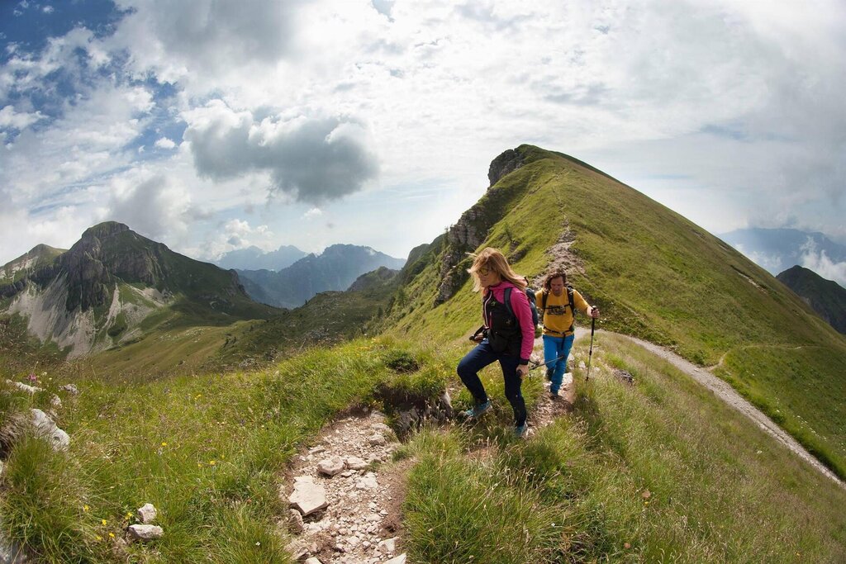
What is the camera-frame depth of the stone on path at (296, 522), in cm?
455.5
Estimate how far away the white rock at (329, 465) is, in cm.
562.1
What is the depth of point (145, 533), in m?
3.81
